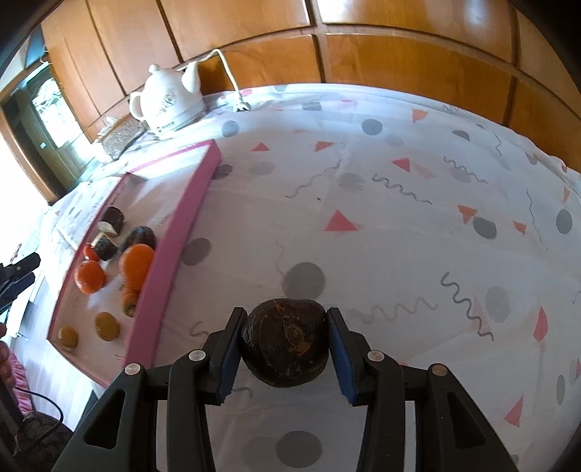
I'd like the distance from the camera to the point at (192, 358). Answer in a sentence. The point at (192, 358) has a depth from the camera of 2.9 in.
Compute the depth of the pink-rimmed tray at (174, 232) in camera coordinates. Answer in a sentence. The estimated depth of the pink-rimmed tray at (174, 232) from the camera is 7.0 in.
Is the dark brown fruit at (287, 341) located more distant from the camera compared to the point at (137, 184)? no
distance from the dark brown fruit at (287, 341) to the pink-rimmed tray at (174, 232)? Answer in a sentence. The actual distance between the dark brown fruit at (287, 341) and the pink-rimmed tray at (174, 232) is close to 5.5 in.
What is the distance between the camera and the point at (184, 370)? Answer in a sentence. The distance from the camera to the point at (184, 370) comes out to 2.6 in.
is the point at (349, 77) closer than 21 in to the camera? yes
